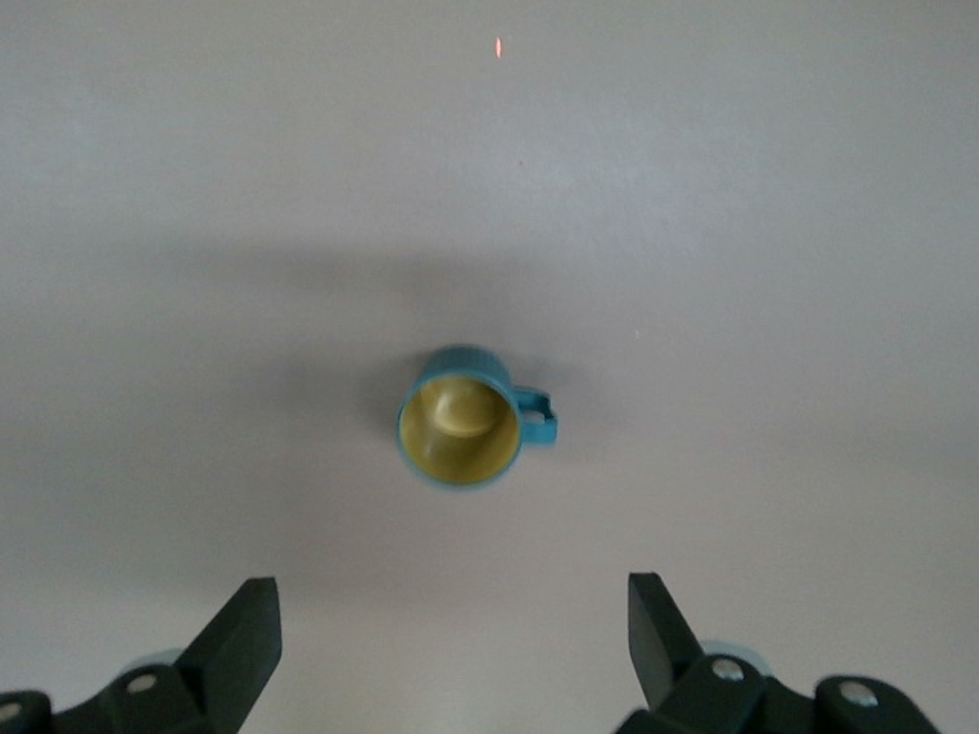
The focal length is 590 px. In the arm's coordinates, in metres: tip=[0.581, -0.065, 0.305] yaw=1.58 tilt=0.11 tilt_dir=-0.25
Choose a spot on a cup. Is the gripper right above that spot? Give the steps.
Cup: at (467, 421)
Going straight down, the gripper lands at: (483, 376)
Gap right in the picture: about -0.015 m
Gap up in the picture: about -0.050 m
Picture right, in the arm's axes = (cos(yaw), sin(yaw)) = (cos(1.58), sin(1.58)) = (-0.009, 1.000)
Picture up, in the arm's axes = (-sin(yaw), cos(yaw)) = (-1.000, -0.009)
Move = gap right * picture right + gap up * picture up = -0.015 * (-0.009, 1.000) + (-0.050) * (-1.000, -0.009) = (0.050, -0.015) m
Goal = tip + move = (0.581, -0.065) + (0.050, -0.015) = (0.631, -0.080) m
Length of the move = sqrt(0.050^2 + (-0.015)^2) = 0.052 m
Lined up (within 0.02 m)? 0.052 >= 0.02, so no
